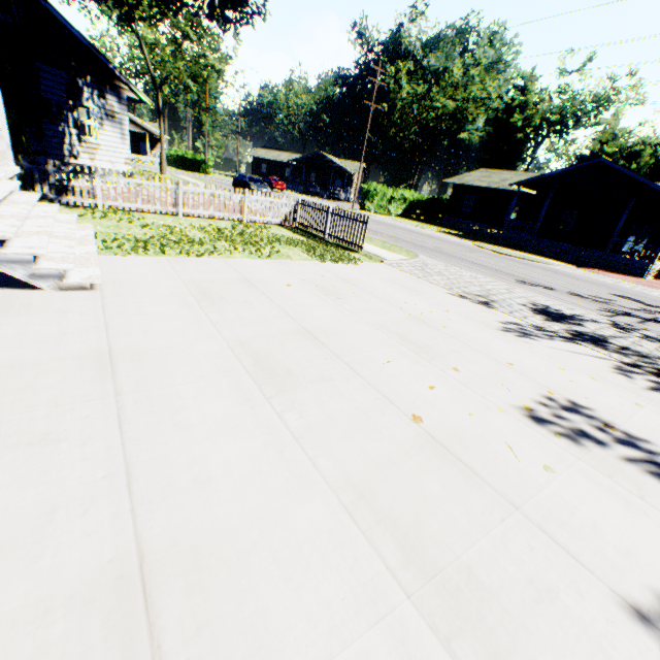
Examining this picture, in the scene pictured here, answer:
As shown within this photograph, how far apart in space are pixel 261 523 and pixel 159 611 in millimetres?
661

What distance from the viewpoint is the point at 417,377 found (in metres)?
4.28

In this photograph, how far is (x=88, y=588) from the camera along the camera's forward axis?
1687 millimetres

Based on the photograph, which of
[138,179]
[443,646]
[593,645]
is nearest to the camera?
[443,646]

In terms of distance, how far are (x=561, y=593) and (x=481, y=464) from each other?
1.03 metres

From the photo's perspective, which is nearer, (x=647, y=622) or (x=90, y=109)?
(x=647, y=622)

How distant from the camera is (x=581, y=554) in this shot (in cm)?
235

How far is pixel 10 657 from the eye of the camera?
1.42 metres

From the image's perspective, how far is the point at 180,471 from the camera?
7.88 ft

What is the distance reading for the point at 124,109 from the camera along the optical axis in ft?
57.0

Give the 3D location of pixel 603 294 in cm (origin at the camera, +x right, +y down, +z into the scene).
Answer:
(1068, -139, 1288)

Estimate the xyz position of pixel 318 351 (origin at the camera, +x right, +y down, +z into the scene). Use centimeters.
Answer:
(-16, 29, 448)

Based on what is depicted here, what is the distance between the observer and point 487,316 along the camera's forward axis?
7.42 m

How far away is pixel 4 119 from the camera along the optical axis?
8.38 m

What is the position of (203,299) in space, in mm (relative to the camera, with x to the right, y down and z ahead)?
(-2091, -503, 5461)

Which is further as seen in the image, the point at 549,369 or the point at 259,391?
the point at 549,369

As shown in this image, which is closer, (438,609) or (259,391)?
(438,609)

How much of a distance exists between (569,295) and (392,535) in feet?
40.4

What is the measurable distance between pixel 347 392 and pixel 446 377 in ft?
5.03

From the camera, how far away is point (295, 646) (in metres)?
1.62

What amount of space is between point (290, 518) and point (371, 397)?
1.72m

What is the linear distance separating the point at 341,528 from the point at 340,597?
0.41 m

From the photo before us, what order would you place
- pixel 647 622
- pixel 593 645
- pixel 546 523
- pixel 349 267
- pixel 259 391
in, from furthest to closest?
pixel 349 267
pixel 259 391
pixel 546 523
pixel 647 622
pixel 593 645
